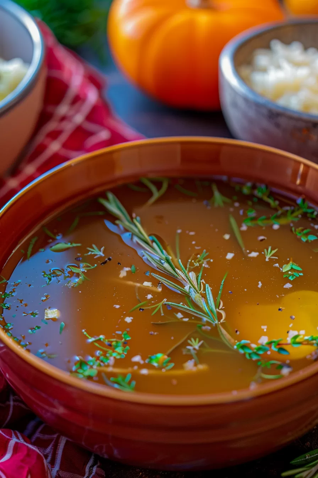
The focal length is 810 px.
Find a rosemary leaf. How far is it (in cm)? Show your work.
Position in the image: (237, 232)
Edge pixels: (230, 214), (245, 253)
Apparent size = sqrt((245 - 230)^2 + (253 - 214)^2) = 42 px
Real size: about 2.0 cm
Distance from the camera = focal length * real size / apparent size = 810 * 2.0 / 42 = 38.6 cm
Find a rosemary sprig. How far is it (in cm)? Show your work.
Position in the image: (170, 270)
Edge pixels: (107, 193), (234, 344)
Apparent size = sqrt((234 - 107)^2 + (344 - 193)^2) = 197 px
Real size: about 8.6 cm
Distance from the camera = focal length * real size / apparent size = 810 * 8.6 / 197 = 35.4 cm
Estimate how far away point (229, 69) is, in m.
0.477
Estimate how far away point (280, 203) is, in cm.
40.2
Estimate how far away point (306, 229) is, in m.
0.383
